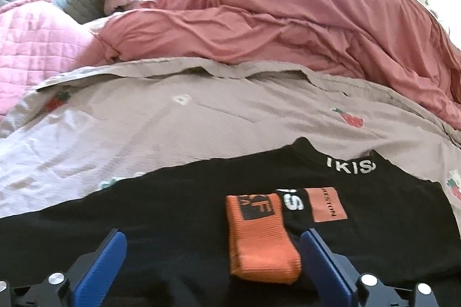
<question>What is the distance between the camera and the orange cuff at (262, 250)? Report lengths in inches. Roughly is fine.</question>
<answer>7 in.</answer>
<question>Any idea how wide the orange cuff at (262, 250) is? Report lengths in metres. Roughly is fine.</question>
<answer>0.05 m.</answer>
